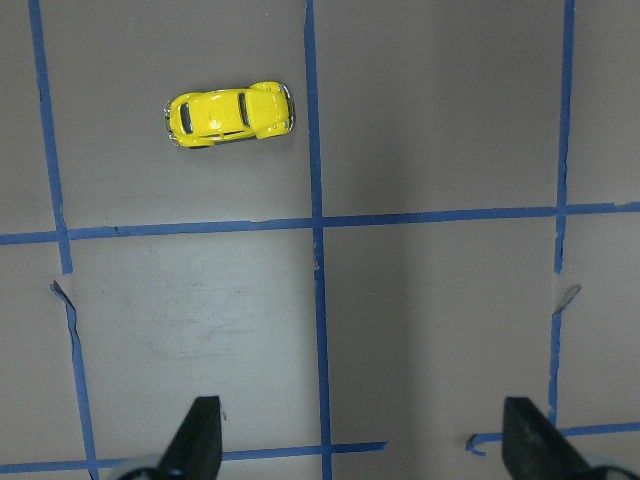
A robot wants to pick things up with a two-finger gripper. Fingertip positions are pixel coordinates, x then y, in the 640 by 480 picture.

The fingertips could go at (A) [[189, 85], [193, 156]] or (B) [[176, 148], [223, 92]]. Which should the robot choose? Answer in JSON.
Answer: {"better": "A", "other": "finger_hits_object"}

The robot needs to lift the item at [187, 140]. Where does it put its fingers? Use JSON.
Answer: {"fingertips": [[225, 80], [239, 153]]}

